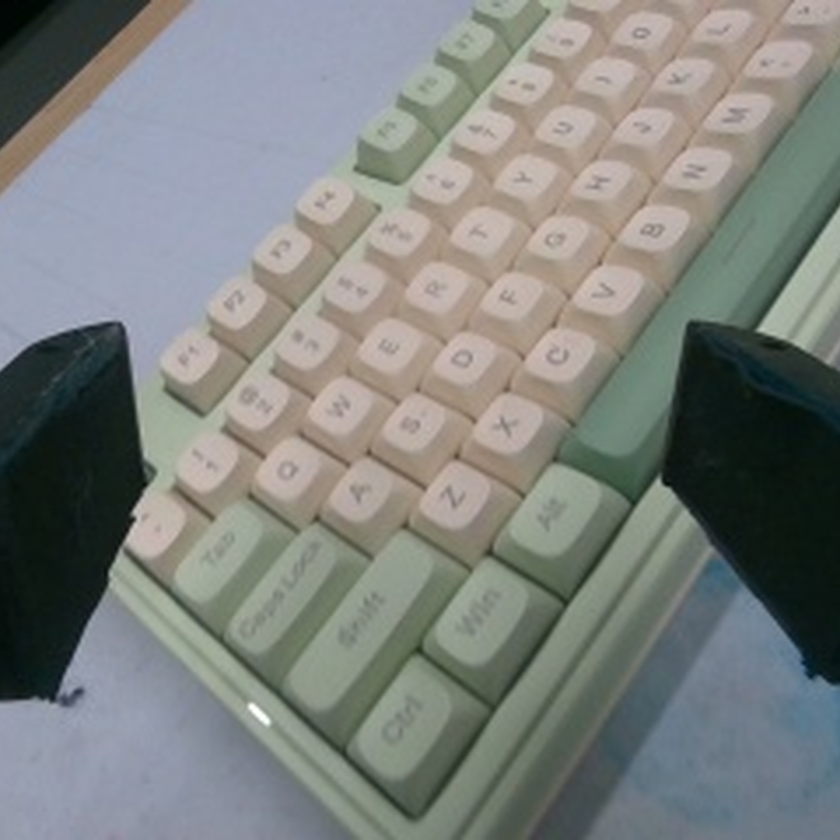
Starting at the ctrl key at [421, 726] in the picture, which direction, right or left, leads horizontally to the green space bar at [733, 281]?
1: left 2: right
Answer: 2
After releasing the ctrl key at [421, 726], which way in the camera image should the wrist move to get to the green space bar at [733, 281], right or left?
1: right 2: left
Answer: 1
